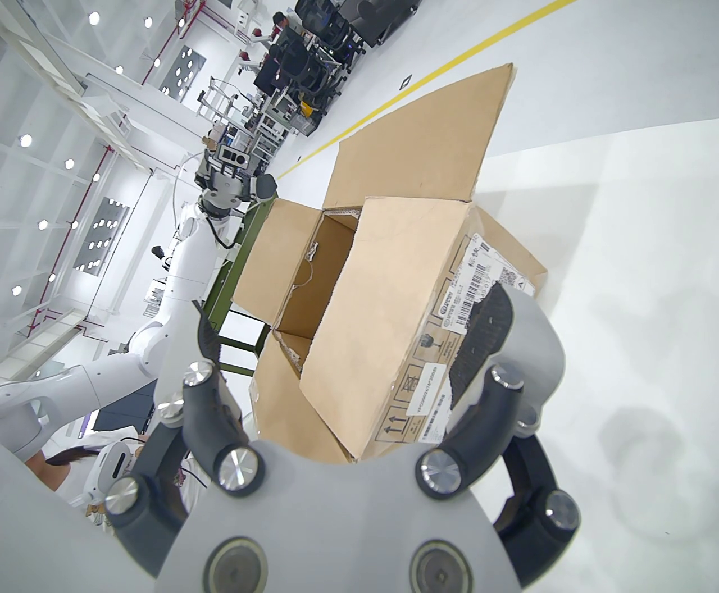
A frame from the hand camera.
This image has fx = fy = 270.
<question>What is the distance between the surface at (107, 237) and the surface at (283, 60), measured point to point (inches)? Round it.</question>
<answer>~201 inches</answer>
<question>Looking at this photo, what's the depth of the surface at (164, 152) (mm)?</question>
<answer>Somewhere near 5351 millimeters.</answer>
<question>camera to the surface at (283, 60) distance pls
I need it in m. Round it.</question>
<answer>I'd say 2.84 meters.</answer>
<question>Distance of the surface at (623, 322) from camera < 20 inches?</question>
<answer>Yes.</answer>
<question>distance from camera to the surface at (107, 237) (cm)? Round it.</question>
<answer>It's about 522 centimeters away.</answer>
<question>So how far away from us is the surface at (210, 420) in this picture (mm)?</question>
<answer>Looks like 67 millimeters.</answer>
